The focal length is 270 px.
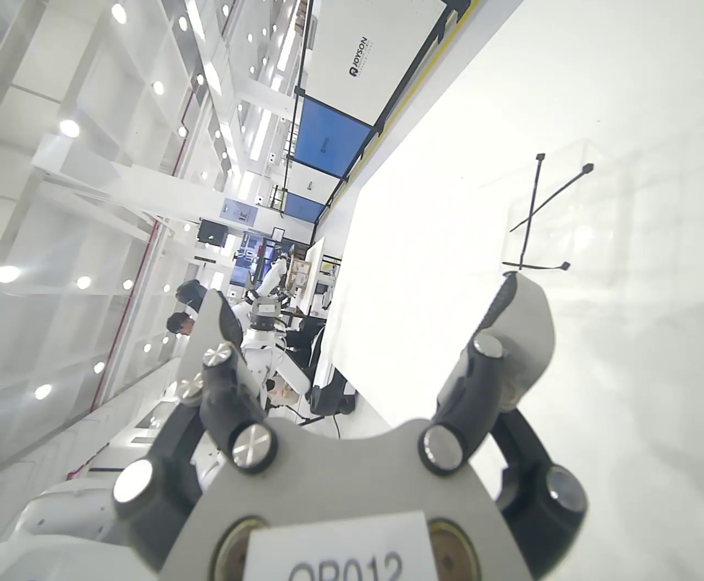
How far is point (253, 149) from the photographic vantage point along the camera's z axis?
5527 millimetres

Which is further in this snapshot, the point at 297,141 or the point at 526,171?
the point at 297,141

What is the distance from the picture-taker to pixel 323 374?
1.829m

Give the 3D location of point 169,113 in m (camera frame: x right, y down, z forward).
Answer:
(-3.163, -2.719, 4.119)

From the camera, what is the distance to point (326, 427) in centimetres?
244.0

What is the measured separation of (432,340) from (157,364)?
279.21 inches

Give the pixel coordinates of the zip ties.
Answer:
(532, 213)

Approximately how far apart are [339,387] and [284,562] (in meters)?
1.962

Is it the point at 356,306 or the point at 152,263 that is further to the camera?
the point at 152,263

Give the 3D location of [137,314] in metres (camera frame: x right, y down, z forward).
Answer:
(-4.350, 0.787, 4.829)

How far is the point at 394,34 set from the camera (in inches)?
82.50

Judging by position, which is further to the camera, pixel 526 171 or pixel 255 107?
pixel 255 107

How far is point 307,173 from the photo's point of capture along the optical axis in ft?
14.626

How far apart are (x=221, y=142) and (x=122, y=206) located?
2314mm

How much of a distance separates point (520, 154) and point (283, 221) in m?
5.388

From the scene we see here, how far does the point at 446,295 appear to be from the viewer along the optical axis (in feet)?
1.025

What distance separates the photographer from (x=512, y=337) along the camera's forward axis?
0.081 m

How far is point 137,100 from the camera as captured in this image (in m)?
3.501
